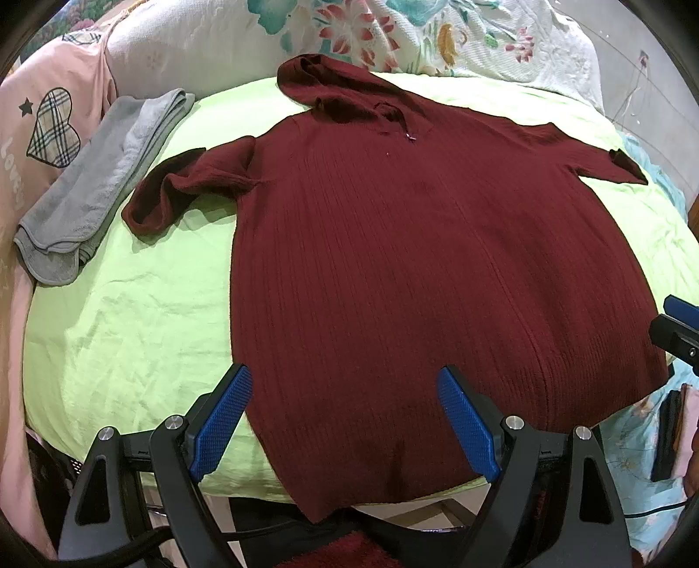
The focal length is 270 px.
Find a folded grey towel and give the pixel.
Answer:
(92, 192)

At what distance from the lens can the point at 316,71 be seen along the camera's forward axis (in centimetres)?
40.7

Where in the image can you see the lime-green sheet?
(131, 315)

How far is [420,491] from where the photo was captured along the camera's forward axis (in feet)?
0.479

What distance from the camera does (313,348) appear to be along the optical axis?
0.192m

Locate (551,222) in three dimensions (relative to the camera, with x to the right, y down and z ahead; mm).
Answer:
(238, -82, 235)

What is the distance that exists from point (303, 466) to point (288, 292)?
0.440 feet

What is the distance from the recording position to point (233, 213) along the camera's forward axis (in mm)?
283

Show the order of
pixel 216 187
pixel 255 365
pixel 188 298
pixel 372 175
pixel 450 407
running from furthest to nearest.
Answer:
pixel 372 175 → pixel 216 187 → pixel 188 298 → pixel 255 365 → pixel 450 407

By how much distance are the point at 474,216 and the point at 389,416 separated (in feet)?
0.705

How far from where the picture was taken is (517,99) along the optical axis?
409mm

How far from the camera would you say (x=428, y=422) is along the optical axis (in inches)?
6.48

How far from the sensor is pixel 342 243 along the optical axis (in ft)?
0.784

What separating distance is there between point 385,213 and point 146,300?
10.36 inches

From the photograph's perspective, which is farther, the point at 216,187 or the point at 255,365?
the point at 216,187

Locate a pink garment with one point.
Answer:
(39, 131)

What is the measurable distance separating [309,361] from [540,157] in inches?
17.12

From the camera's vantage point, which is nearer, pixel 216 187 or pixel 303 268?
pixel 303 268

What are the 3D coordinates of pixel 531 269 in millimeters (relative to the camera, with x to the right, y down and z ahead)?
(178, -22, 213)

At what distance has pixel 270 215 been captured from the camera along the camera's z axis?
26.1 centimetres

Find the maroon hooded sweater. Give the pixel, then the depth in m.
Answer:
[420,271], 0.221 m
